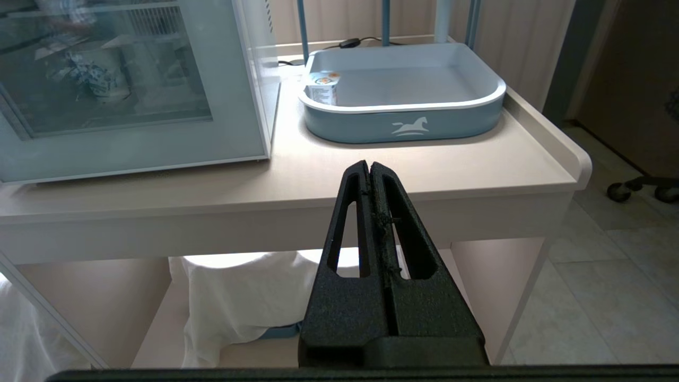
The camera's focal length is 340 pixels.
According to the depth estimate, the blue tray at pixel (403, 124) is 20.5 inches from the camera.
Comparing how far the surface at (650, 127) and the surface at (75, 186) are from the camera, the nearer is the surface at (75, 186).
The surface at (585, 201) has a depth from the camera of 63.8 inches.
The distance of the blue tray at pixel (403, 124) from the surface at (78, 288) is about 26.3 inches.
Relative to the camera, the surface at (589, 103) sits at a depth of 83.7 inches.
